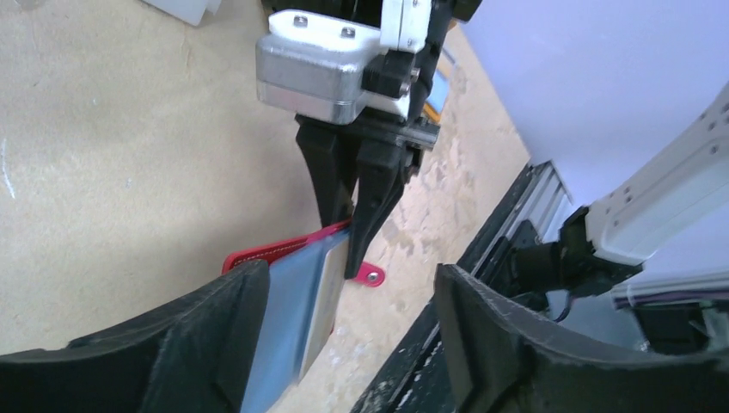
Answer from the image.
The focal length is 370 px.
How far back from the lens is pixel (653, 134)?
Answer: Approximately 59.6 cm.
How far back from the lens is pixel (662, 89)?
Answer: Approximately 56.1 cm.
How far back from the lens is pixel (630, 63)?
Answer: Approximately 56.8 cm.
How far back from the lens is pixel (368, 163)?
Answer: Approximately 18.9 cm.
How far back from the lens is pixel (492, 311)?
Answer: Approximately 9.1 cm.
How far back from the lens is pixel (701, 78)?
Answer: Approximately 53.0 cm.
